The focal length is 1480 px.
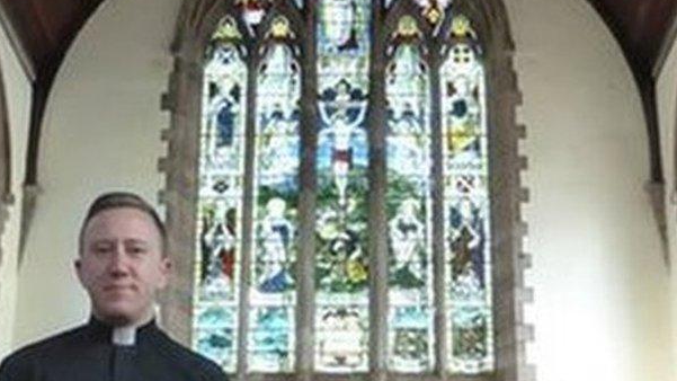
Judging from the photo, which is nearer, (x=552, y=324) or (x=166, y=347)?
(x=166, y=347)

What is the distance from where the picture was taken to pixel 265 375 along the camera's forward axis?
10.5 meters

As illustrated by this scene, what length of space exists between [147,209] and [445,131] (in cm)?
937

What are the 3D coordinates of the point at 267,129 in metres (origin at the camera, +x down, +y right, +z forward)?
(-0.46, -0.54, 11.19)

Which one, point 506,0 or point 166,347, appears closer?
point 166,347

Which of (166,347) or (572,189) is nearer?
(166,347)

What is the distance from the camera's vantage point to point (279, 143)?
11164 millimetres

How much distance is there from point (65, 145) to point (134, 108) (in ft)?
1.89

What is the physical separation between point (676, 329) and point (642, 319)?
26 cm

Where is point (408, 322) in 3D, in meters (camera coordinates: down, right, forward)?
(0.96, 0.50, 10.69)

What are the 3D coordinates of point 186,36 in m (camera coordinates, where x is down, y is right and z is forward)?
(-1.16, -1.15, 11.20)

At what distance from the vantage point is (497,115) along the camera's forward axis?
11036 millimetres

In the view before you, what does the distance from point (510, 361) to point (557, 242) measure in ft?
3.10

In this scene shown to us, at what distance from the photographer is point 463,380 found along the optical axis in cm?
1045

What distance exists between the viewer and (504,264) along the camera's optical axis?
417 inches

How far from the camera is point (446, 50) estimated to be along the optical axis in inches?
449

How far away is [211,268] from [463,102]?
7.52ft

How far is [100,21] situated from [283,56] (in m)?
1.41

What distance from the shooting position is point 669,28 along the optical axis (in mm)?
10306

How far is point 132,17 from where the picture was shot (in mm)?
11311

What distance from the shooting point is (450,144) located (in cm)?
1113
